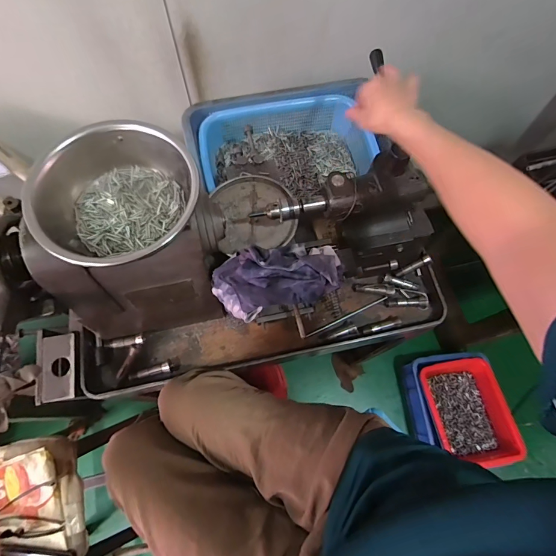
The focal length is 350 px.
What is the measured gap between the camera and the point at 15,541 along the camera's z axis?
1.754 feet

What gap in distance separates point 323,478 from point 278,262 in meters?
0.278

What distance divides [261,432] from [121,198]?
0.355 metres

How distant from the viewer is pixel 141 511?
0.439 metres

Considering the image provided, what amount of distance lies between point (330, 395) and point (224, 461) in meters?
0.826

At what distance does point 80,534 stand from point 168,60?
88.4 centimetres

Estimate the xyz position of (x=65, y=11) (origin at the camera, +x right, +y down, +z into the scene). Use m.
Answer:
(-0.363, -0.457, 0.591)

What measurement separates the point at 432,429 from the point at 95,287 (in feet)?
3.496

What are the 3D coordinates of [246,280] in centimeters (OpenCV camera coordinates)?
(-4.2, 0.4, 46.1)

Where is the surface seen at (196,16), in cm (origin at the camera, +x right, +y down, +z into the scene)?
(-15.2, -48.8, 64.3)

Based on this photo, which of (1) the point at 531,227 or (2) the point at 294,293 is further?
(2) the point at 294,293

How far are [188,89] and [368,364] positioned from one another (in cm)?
105.5

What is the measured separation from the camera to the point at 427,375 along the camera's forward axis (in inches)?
45.45

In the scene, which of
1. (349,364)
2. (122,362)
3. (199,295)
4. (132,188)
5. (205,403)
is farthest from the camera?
(349,364)

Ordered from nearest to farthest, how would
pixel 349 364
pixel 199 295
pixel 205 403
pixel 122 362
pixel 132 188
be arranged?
pixel 132 188 < pixel 205 403 < pixel 199 295 < pixel 122 362 < pixel 349 364

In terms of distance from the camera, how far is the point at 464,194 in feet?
1.110

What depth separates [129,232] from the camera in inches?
16.40

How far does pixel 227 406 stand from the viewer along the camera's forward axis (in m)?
0.489

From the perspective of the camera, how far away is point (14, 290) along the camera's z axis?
1.452 ft

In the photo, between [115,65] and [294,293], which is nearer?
[294,293]

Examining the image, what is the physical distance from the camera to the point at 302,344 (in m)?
0.667

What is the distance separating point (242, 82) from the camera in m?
0.785

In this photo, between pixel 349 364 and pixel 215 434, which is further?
pixel 349 364
